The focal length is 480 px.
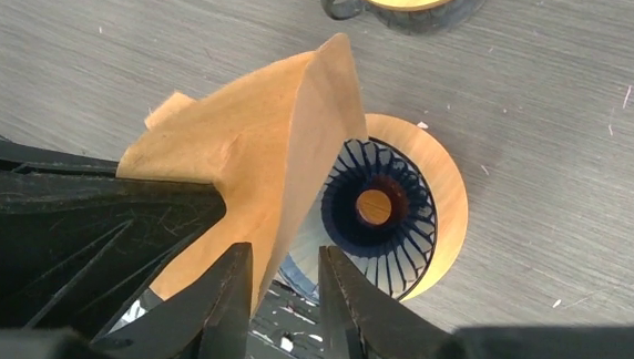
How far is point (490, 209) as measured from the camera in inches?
16.22

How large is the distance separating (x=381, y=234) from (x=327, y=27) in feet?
0.73

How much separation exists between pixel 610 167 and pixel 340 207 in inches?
8.82

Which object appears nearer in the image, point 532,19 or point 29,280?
point 29,280

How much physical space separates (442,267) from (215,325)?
0.23 meters

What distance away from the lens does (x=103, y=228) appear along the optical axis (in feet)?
0.48

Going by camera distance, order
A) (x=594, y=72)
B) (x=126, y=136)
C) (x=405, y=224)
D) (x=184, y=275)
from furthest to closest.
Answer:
(x=126, y=136) → (x=594, y=72) → (x=405, y=224) → (x=184, y=275)

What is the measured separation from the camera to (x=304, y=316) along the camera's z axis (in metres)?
0.47

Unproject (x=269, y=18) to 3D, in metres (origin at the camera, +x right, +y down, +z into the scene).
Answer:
(-0.045, -0.154, 0.462)

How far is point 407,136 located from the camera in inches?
11.41

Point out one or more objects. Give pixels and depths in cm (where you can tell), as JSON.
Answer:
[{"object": "filter", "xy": [272, 147]}, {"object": "dripper", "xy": [388, 208], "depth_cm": 31.8}]

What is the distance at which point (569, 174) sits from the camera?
1.285 ft

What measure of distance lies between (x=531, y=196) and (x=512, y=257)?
2.10 inches

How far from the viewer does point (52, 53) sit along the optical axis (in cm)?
54.9

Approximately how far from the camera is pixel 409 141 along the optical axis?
0.29 meters

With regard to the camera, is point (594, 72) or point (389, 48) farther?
point (389, 48)

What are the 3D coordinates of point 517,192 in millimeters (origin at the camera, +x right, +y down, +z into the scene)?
(165, 11, 404)

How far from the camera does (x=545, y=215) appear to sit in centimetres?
39.9
